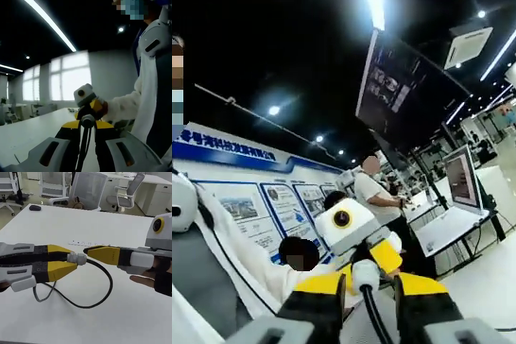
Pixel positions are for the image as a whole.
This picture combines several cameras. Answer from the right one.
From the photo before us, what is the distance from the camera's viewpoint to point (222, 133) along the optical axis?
2240mm

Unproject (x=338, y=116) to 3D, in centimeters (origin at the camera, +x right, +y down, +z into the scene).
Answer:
(-12.3, -111.5, 393.0)

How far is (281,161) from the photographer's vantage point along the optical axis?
325.3 centimetres

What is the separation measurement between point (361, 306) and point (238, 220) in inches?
67.51

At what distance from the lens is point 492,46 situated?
2933 mm

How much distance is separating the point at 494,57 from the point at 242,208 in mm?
5993

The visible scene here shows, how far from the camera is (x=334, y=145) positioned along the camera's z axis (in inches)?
196.81

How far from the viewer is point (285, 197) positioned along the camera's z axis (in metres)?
2.684

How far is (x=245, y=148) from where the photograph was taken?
2541 millimetres

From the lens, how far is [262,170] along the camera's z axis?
2597mm

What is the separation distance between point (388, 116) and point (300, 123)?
115.71 inches

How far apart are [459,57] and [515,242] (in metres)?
3.447

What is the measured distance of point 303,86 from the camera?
274.0 cm

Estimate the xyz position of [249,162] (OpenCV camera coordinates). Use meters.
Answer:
(-1.243, -0.133, 2.423)

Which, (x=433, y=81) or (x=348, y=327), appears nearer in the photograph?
(x=348, y=327)

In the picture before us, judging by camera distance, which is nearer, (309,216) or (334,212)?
(334,212)

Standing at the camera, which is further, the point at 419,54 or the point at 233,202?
the point at 233,202
